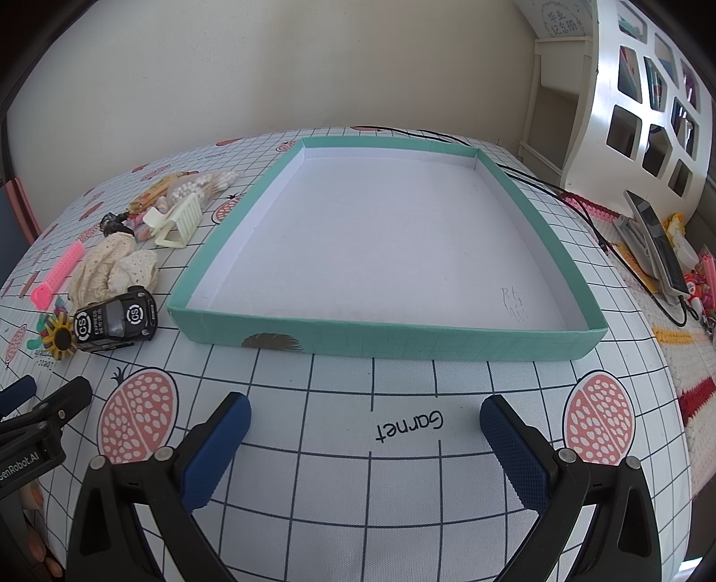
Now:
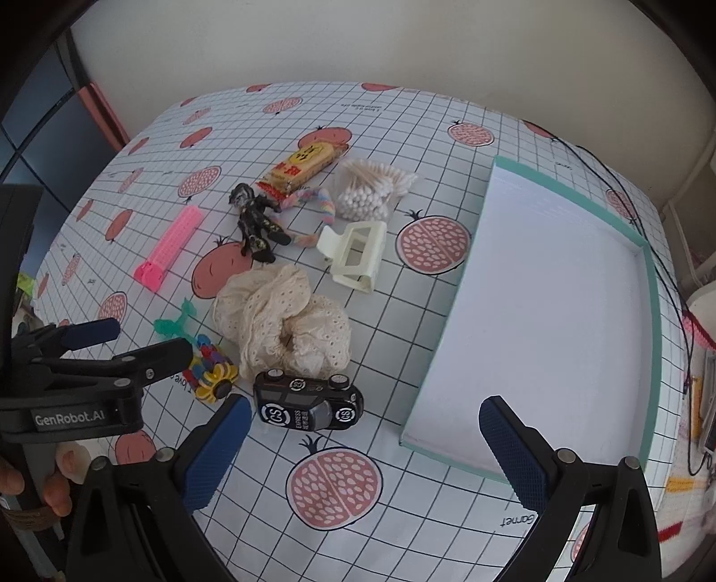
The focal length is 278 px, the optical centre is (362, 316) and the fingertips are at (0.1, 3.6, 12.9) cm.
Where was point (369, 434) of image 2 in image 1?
[168, 348]
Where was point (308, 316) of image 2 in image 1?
[124, 257]
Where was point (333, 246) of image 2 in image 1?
[156, 219]
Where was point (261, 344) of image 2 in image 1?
[90, 284]
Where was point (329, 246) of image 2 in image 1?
[152, 220]
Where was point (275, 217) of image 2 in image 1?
[129, 226]
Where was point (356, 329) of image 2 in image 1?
[169, 271]
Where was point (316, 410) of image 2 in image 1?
[108, 307]
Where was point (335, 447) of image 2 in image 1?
[138, 370]
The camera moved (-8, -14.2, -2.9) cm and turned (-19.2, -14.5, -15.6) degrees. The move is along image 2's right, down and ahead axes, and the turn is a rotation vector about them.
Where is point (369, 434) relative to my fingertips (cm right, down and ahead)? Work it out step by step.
Same point in image 1: (168, 348)
Lens distortion: large, but it mostly cancels out here
With the camera's turn undone = (168, 348) rotated by (19.2, 14.5, 15.6) degrees = (263, 216)
Shift in y = 216 − 434 = -218 px
Pixels from centre = 216 − 316 = -100 px
Depth = (focal length × move down − pixels from centre × move ahead) ÷ shift = (278 × (-14.2) − (-100) × (-2.9)) ÷ (-218) = (-3947.6 − 290) ÷ (-218) = -4237.6 ÷ (-218) = 19.4 cm
Right of the camera ≈ 0.5 cm
Down from the camera ≈ 8.9 cm
Offset = (right, down, depth) − fingertips = (0.5, 8.9, 19.4) − (0.1, 3.6, 12.9) = (0.4, 5.3, 6.5) cm
If I closed now, would that point be between the fingertips? no
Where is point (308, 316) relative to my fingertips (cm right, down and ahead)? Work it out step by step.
Same point in image 1: (124, 257)
Lens distortion: too large to triangulate
Estimated depth ≈ 18.9 cm
Right of the camera = (x − centre x) × depth ÷ focal length = (308 − 362) × 18.9 ÷ 278 = -3.7 cm
Down from the camera = (y − centre y) × depth ÷ focal length = (316 − 316) × 18.9 ÷ 278 = 0.0 cm
Offset = (right, down, depth) − fingertips = (-3.7, 0.0, 18.9) − (0.1, 3.6, 12.9) = (-3.8, -3.6, 6.0) cm
If I closed now, would that point be between the fingertips? no
